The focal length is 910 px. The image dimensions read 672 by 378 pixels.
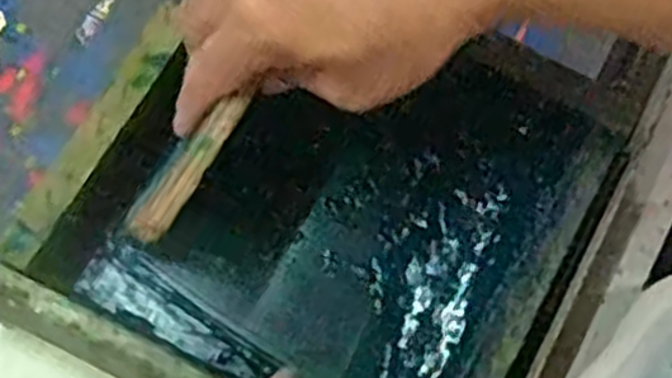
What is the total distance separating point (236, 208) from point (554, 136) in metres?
0.179

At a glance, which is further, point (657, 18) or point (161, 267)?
point (161, 267)

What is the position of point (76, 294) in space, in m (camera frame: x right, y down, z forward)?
(-0.137, 0.056, 0.497)

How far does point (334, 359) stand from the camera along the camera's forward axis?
19.09 inches

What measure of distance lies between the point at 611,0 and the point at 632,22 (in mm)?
15

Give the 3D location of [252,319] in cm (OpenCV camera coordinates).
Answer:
(-4.4, 7.0, 49.5)

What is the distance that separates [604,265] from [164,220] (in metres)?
0.251

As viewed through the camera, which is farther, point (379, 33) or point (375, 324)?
point (375, 324)

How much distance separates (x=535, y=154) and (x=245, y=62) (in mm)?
179

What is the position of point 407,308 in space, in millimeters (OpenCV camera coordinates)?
(39, 64, 489)

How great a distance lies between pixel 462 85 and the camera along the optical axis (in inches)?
19.58

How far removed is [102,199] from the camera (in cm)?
50.1

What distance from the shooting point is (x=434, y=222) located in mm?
498

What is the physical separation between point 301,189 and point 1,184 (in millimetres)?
164

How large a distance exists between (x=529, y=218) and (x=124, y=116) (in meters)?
0.217

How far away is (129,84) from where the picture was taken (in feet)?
1.570

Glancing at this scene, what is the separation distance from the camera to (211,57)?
39.3 centimetres

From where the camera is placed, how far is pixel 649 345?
0.406 meters

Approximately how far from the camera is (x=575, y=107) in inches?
18.85

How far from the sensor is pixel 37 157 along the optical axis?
0.516m
